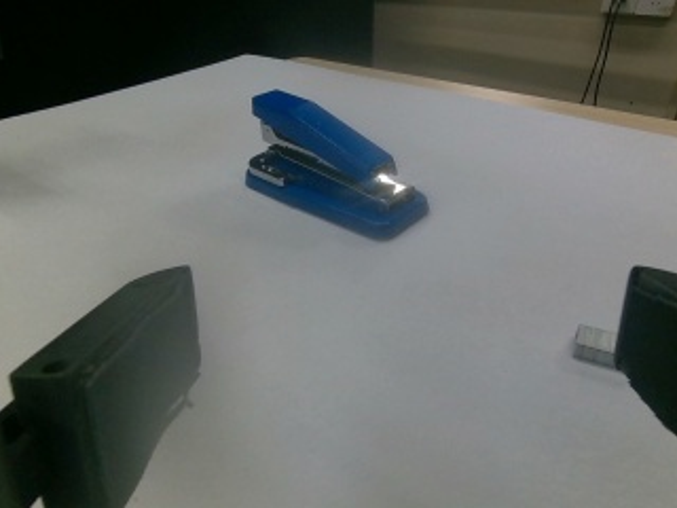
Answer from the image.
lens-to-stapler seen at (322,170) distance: 294 millimetres
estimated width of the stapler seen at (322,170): 56 millimetres
